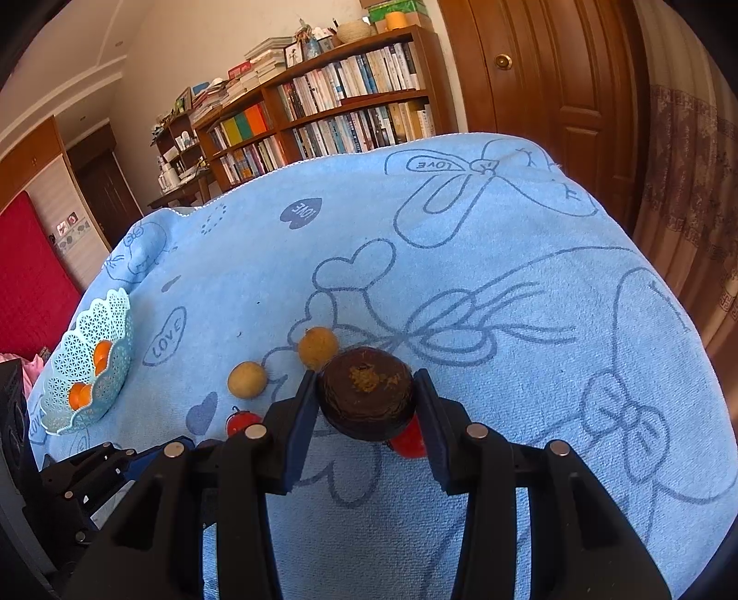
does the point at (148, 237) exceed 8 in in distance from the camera Yes
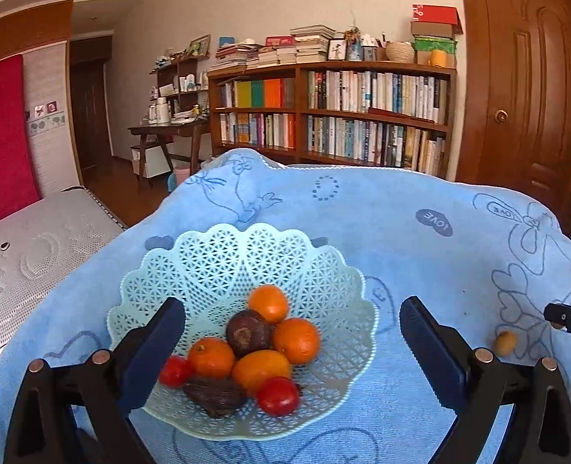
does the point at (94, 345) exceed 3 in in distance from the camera Yes
